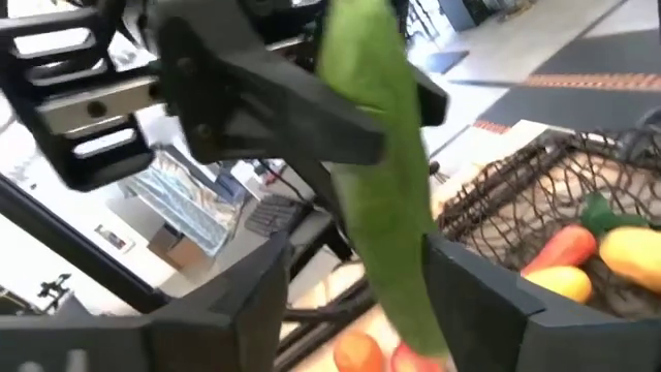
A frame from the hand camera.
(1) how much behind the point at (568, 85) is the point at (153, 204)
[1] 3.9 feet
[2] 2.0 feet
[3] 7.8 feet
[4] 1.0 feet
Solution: [3]
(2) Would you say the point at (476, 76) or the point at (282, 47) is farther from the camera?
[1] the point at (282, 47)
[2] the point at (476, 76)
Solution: [2]
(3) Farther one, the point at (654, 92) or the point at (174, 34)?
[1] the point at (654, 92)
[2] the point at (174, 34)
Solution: [1]
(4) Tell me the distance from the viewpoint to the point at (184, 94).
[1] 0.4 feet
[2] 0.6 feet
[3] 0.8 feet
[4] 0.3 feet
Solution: [1]
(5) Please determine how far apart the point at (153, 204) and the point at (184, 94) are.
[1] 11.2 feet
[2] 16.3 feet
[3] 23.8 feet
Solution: [2]
